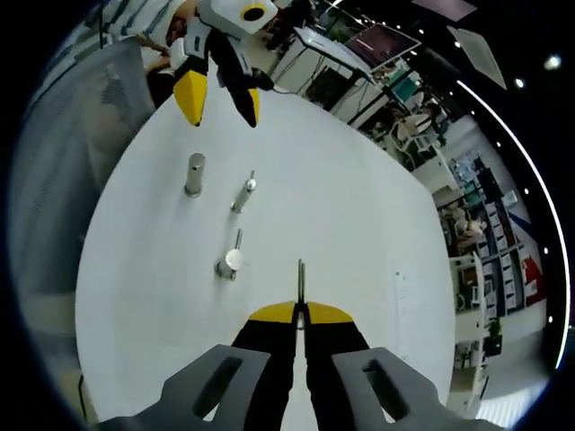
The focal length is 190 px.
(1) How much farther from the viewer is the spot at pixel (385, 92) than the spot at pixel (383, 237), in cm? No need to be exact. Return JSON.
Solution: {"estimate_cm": 98}
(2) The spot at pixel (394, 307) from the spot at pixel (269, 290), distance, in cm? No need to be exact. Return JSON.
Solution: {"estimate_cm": 30}
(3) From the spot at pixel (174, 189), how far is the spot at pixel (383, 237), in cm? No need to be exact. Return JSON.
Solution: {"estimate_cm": 43}
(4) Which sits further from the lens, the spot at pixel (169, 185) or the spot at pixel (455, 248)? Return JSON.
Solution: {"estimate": "spot at pixel (455, 248)"}
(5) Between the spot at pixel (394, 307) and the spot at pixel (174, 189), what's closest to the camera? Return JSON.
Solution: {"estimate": "spot at pixel (174, 189)"}
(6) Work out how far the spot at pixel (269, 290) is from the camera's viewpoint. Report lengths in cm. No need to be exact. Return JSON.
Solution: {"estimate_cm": 23}
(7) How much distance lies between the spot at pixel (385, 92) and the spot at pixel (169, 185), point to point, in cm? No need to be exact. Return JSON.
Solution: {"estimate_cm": 198}
